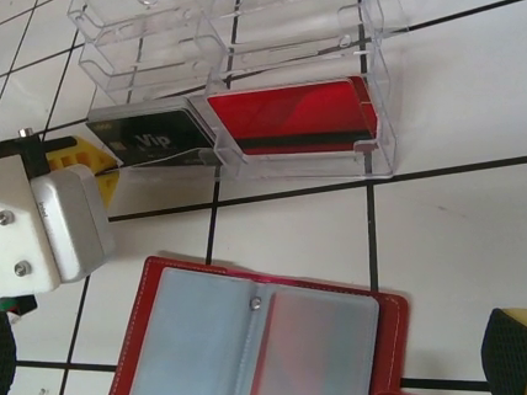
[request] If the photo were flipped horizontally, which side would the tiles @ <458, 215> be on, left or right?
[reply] left
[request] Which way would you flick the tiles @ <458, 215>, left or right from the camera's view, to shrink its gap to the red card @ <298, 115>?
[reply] left
